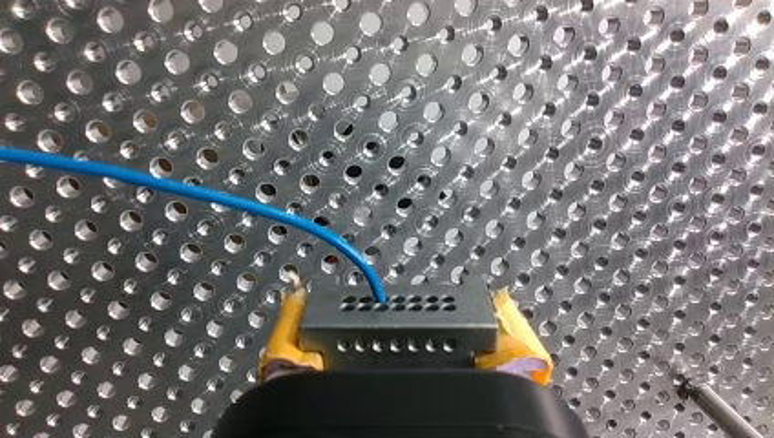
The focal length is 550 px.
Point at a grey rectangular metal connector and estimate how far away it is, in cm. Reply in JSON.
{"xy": [426, 331], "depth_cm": 11.1}
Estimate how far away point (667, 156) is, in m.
0.26
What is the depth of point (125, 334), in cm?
26.1
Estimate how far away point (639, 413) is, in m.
0.31
